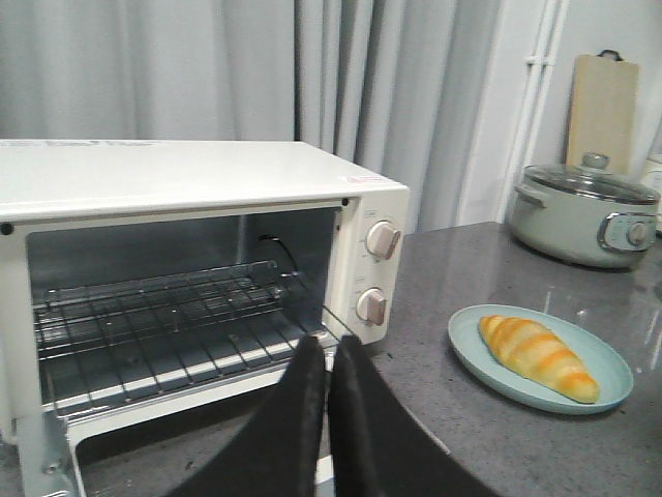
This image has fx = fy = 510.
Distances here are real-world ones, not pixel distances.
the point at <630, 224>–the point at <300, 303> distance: 62.3 cm
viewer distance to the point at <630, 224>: 86.4 cm
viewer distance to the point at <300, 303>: 55.8 cm
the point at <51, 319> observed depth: 50.5 cm
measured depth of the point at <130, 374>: 43.4 cm
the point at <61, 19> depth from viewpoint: 54.9 cm
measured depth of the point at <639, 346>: 66.9 cm
